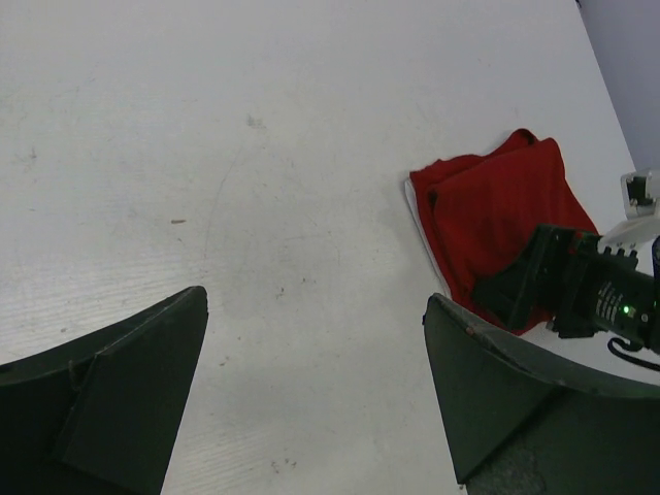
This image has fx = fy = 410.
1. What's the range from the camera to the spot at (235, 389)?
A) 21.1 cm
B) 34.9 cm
B)
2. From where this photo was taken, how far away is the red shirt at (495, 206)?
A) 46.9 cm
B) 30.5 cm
A)
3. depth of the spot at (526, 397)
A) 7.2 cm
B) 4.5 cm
A)
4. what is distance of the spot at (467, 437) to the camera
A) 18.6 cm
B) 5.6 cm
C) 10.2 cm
C)
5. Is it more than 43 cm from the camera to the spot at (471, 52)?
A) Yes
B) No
A)
